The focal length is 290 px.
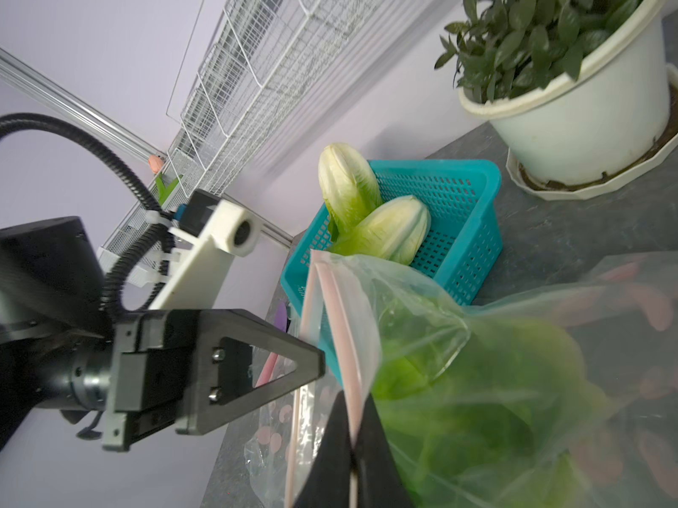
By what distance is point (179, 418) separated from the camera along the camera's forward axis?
0.513 ft

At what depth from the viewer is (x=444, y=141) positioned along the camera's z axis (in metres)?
0.53

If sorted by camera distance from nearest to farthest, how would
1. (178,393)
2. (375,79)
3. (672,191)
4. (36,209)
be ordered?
(178,393), (672,191), (375,79), (36,209)

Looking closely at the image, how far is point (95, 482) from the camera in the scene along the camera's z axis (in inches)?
23.00

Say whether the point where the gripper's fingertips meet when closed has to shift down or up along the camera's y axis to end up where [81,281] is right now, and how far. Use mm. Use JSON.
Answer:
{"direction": "up", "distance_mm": 34}

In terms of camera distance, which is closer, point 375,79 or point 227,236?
point 227,236

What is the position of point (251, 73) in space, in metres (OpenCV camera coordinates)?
(-0.160, -0.309, 0.522)

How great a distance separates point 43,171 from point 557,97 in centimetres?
93.3

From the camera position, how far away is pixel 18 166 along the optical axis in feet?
2.06

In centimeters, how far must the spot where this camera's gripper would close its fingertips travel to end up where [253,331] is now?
9.0

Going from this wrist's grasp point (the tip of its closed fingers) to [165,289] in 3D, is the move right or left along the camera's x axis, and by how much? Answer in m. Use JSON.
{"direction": "left", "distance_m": 0.106}

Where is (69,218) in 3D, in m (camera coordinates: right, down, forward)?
(-0.162, -0.020, 0.178)

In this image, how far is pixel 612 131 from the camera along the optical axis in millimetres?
243

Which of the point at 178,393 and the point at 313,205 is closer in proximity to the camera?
the point at 178,393

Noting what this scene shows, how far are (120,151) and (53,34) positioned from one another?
23.0 cm

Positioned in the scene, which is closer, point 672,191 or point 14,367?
point 14,367

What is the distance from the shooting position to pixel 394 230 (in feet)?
1.29

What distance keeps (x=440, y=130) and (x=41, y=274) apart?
0.55 m

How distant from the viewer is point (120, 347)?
0.14 metres

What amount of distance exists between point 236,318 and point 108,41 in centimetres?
70.4

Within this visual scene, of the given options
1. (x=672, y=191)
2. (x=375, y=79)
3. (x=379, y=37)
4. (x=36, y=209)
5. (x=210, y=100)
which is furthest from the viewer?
(x=36, y=209)

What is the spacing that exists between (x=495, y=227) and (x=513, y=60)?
0.489 feet

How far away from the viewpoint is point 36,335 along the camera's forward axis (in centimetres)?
16.1

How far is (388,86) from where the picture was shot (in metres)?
0.49

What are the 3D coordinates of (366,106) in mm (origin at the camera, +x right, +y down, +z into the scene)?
(54, -261, 533)

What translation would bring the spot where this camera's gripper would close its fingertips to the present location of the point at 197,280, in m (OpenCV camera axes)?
(-0.092, -0.033, 0.085)

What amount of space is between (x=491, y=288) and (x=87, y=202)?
2.793ft
